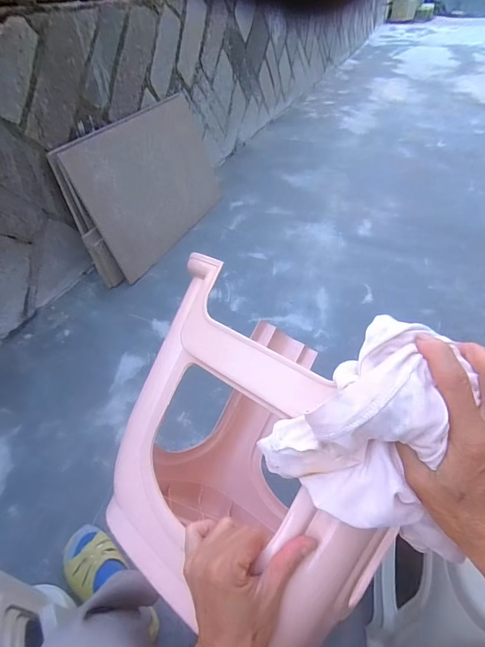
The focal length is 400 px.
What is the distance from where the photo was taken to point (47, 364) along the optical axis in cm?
107.4

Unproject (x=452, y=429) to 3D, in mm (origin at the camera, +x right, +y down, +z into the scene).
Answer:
(135, 68, 259)

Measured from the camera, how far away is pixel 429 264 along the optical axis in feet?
4.633

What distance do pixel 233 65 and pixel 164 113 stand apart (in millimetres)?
764

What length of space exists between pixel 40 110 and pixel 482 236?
155.3cm

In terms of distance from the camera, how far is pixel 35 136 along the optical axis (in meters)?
1.087

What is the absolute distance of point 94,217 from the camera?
121.6 centimetres

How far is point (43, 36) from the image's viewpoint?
1.052 metres

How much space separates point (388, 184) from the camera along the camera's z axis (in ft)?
6.110

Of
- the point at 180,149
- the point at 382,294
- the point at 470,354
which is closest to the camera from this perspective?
the point at 470,354

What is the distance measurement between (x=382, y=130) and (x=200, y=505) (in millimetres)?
2431

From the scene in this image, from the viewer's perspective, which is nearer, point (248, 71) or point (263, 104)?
point (248, 71)

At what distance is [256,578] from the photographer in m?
0.305

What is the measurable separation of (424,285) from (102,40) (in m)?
1.264

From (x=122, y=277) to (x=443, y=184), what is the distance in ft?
4.929

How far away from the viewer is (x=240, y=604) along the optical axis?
28.9cm

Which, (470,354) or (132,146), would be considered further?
(132,146)

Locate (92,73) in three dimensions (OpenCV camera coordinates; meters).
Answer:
(-0.452, -0.755, 1.217)

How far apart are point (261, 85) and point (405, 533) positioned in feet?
8.147

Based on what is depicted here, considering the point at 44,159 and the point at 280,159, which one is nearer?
the point at 44,159

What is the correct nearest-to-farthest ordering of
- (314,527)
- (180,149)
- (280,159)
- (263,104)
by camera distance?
(314,527) → (180,149) → (280,159) → (263,104)

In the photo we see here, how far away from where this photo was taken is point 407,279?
1.351 meters

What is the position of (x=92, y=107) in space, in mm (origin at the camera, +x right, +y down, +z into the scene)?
(-461, -665, 1240)
